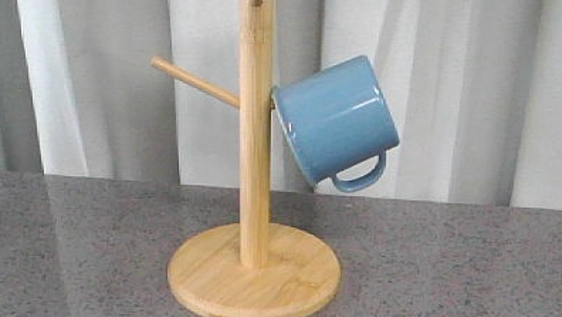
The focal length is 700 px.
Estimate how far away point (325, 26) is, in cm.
60.1
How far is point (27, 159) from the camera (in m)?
0.716
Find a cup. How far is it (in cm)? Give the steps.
Position in the image: (334, 114)
Opposite edges: (291, 148), (388, 112)
Apparent size = √((388 − 291)² + (148 − 112)²) = 103 px
Actual size ≈ 6.8 cm
Distance = focal length × actual size / apparent size = 700 × 6.8 / 103 = 46.2 cm
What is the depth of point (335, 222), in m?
0.626
